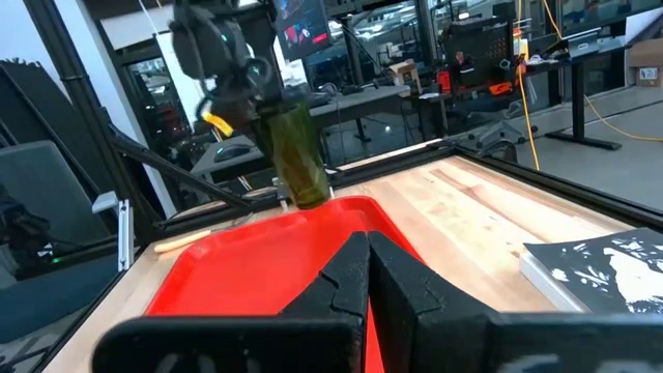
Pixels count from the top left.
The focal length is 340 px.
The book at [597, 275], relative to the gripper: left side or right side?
I'd say right.

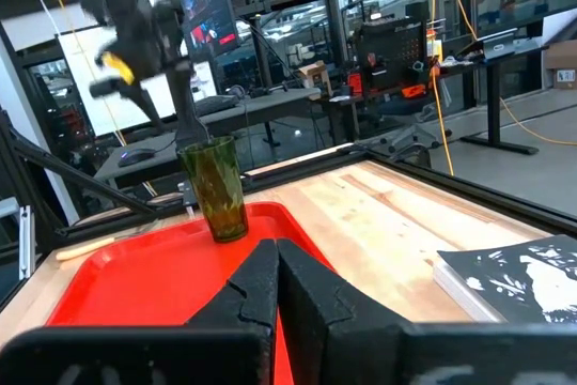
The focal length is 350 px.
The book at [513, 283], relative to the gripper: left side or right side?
I'd say right.

